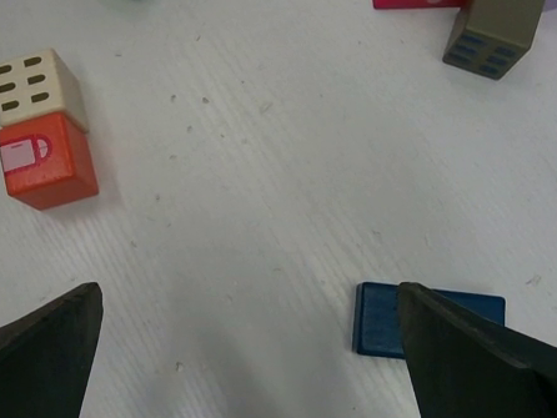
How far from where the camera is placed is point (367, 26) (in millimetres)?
245

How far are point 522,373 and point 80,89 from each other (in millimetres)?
220

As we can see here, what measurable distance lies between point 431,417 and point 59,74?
191mm

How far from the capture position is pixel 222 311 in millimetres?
211

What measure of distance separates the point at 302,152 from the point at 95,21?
123 mm

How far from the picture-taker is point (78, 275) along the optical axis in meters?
0.213

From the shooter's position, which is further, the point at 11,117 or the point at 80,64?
the point at 80,64

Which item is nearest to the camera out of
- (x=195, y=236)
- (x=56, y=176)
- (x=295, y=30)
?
(x=56, y=176)

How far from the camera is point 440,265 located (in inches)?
8.60

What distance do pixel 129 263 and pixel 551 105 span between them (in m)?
0.209

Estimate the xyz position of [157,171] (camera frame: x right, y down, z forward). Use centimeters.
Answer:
(-5.6, -1.7, 22.5)

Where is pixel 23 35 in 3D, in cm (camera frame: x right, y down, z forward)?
(-12.7, -8.6, 23.9)

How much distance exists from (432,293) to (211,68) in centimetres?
15.7

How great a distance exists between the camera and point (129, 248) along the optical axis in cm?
21.7

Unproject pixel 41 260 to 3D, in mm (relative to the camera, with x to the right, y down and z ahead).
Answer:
(-106, 23, 214)

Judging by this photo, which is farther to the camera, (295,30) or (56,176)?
(295,30)

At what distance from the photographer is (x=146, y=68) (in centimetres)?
23.7

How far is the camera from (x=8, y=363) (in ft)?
0.297

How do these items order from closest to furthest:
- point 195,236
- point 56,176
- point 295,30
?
point 56,176 < point 195,236 < point 295,30

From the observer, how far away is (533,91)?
0.784 ft

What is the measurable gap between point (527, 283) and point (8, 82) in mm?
239

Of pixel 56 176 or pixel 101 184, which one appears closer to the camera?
pixel 56 176

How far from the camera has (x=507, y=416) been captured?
8.6 cm
